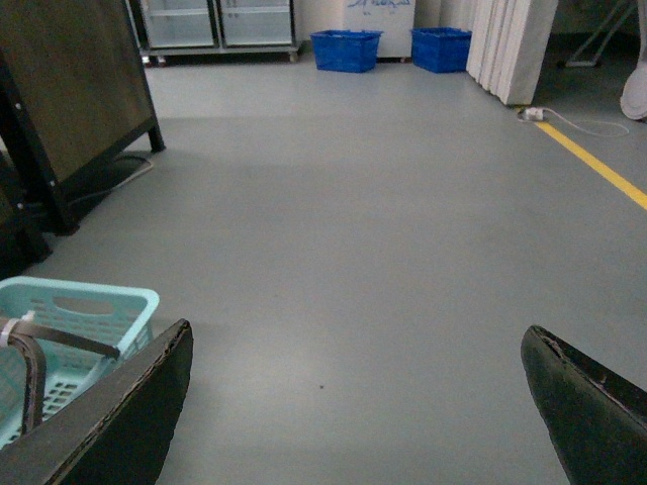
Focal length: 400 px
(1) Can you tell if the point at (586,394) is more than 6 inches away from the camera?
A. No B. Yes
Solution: A
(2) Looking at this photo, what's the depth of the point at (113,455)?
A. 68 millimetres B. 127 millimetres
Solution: A
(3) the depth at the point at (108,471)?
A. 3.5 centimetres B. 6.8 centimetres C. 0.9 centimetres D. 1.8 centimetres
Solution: B
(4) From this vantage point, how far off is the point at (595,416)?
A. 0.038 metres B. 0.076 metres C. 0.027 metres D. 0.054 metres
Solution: B
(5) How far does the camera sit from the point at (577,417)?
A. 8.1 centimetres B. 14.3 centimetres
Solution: A
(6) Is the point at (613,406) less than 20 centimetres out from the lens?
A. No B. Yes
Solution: B
